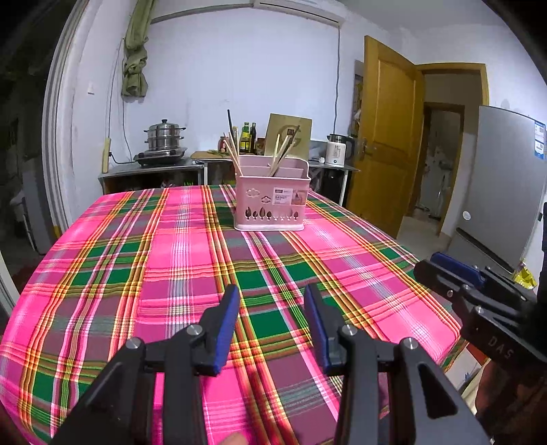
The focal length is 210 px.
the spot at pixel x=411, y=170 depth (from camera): 172 centimetres.
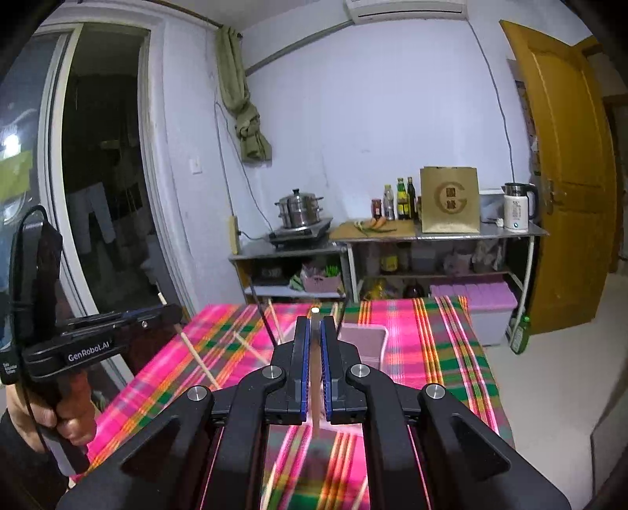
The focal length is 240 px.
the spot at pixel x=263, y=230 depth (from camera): 177 centimetres.
